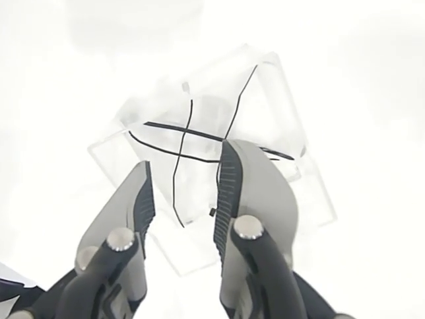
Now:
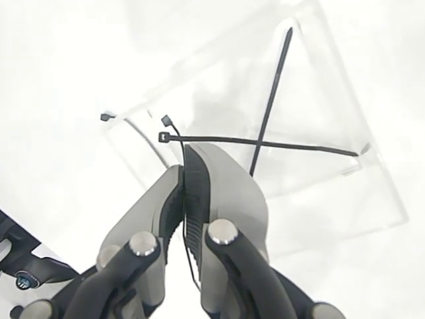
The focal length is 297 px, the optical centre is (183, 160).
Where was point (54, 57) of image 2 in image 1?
[2, 67]
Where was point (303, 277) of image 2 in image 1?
hidden
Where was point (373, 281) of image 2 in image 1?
[311, 261]
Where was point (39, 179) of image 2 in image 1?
out of view
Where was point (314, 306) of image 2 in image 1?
on the gripper
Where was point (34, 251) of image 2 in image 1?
out of view
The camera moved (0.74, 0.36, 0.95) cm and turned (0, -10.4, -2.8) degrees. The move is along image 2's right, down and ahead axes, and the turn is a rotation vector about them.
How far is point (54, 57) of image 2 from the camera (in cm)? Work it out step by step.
Match in image 1: (2, 67)
Lens distortion: small
With the camera's turn undone = (2, 67) rotated by (0, 10.4, 2.8) degrees = (73, 68)
Disparity in x = 73 − 54 = 19 px
Pixels from centre = 73 − 183 = -110 px
Depth = (focal length × move right − pixels from centre × move ahead) / disparity = (297 × 0.74 − (-110) × 0.95) / 19 = (219.78 − (-104.5)) / 19 = 324.28 / 19 = 17.1 cm
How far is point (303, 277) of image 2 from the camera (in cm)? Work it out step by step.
Match in image 1: hidden, so can't triangulate
Estimated depth ≈ 19.4 cm
